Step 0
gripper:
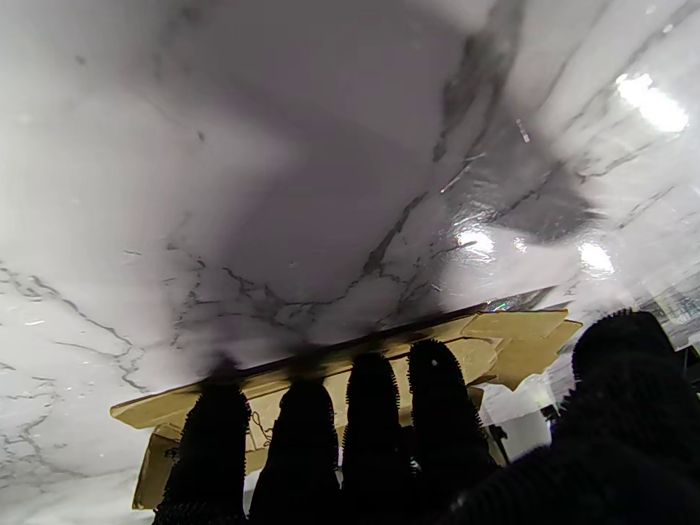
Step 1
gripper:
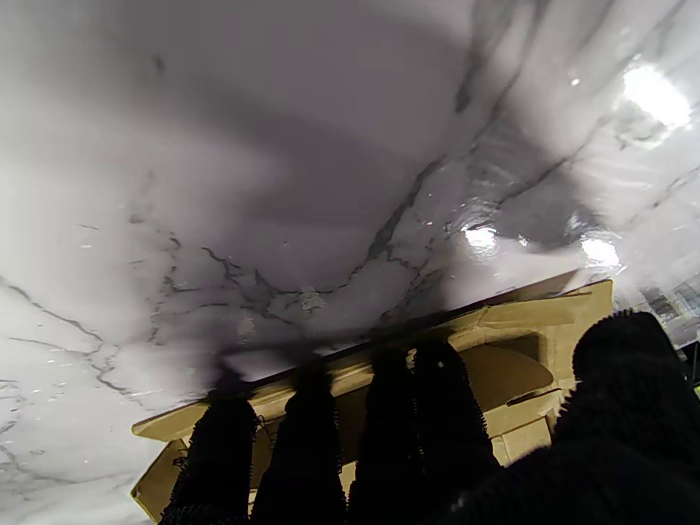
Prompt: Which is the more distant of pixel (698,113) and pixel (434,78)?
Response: Pixel (698,113).

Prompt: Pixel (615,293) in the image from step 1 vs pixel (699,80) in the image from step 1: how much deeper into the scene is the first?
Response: 4.9 inches.

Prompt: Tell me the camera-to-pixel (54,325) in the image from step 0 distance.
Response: 3.7 inches.

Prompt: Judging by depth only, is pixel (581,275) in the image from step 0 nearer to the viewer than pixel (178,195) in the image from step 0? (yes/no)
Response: No.

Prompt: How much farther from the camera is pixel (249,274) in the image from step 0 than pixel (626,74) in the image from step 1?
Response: 1.1 inches.

